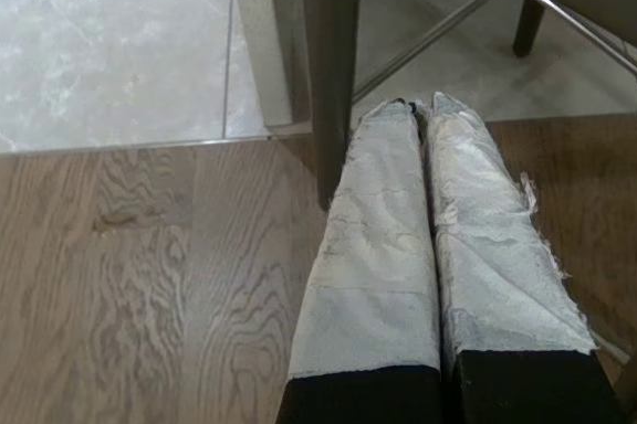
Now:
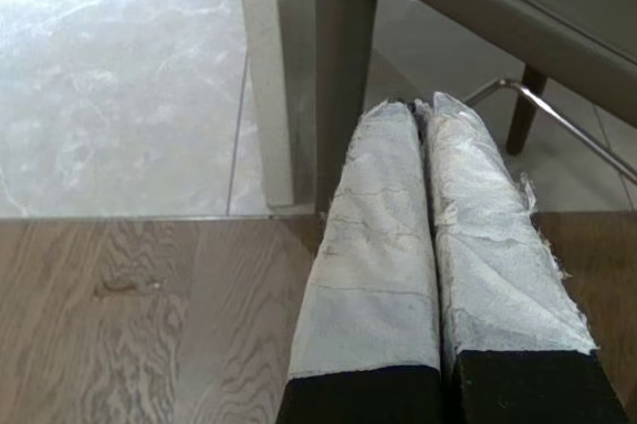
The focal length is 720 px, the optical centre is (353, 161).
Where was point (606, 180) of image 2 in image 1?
[620, 81]
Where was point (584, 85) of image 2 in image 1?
[608, 18]
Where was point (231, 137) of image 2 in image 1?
[222, 53]
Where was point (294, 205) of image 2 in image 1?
[292, 125]
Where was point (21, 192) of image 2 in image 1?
[8, 125]
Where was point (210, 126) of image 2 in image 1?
[199, 42]
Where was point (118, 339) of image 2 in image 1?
[122, 274]
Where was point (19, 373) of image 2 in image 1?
[25, 314]
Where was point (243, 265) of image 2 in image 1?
[244, 190]
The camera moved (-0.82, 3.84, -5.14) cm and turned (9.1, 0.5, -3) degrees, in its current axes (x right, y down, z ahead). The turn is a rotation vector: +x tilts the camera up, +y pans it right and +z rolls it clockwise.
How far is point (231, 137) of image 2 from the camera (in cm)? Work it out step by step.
Match in image 1: (222, 53)
Lens distortion: small
Without the rotation = (222, 53) rotated by (-9.1, -0.5, 3) degrees = (220, 161)
Disparity in y = 161 − 137 = 24 px
Pixels from centre = 161 − 161 = 0 px
Depth = (focal length × move down − pixels from centre × move ahead) ÷ disparity = (720 × 3.84 − 0 × (-5.14)) ÷ 24 = (2764.8 − 0) ÷ 24 = 2764.8 ÷ 24 = 115.2 cm
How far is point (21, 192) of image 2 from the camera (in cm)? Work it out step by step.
Match in image 1: (8, 125)
Lens distortion: small
Without the rotation = (8, 125) rotated by (-9.1, -0.5, 3) degrees = (-1, 221)
Disparity in y = 221 − 192 = 29 px
Pixels from centre = 221 − 161 = 60 px
Depth = (focal length × move down − pixels from centre × move ahead) ÷ disparity = (720 × 3.84 − 60 × (-5.14)) ÷ 29 = (2764.8 − (-308.4)) ÷ 29 = 3073.2 ÷ 29 = 106.0 cm
